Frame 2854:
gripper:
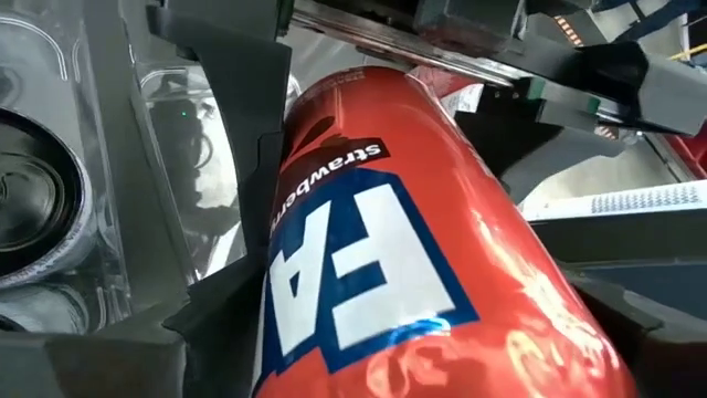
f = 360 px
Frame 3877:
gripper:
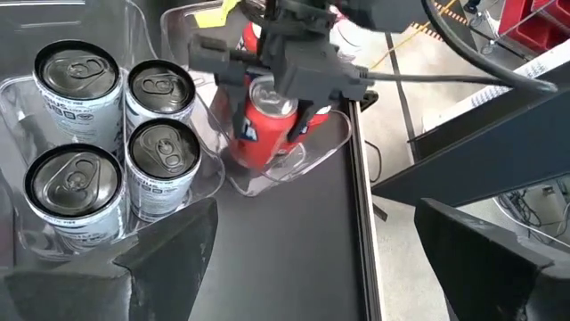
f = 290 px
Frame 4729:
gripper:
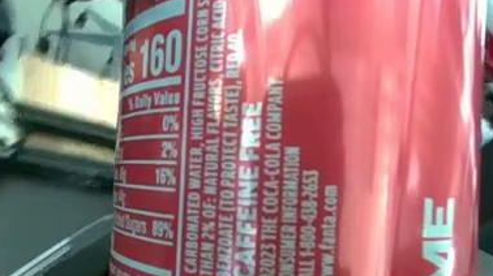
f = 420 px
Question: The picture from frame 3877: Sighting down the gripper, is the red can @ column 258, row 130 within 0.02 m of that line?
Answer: no

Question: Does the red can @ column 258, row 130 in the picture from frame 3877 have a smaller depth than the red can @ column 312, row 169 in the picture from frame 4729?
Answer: no

